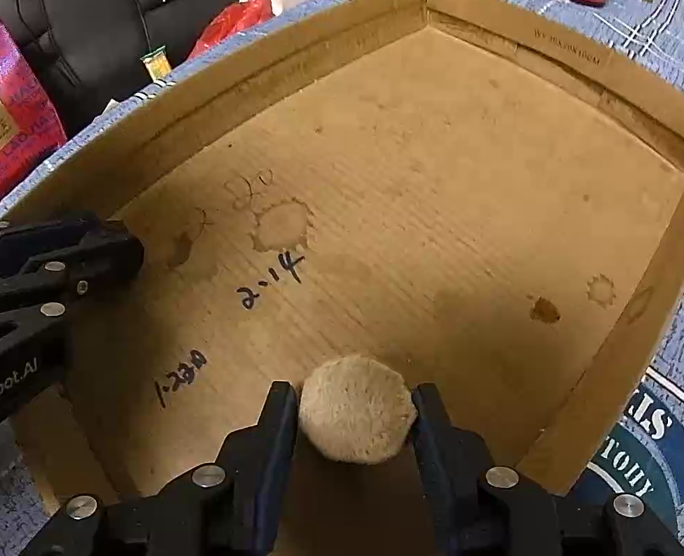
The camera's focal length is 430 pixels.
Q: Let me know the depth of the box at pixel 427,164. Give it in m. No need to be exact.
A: It's 0.18m away.
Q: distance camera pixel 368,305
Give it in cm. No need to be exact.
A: 15cm or so.
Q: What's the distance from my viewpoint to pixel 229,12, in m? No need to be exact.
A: Close to 0.56m.
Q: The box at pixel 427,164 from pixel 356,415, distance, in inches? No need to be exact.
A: Straight line: 5in.
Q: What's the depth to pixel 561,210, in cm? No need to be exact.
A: The camera is 16cm from pixel 561,210.
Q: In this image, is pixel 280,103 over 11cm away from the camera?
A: yes
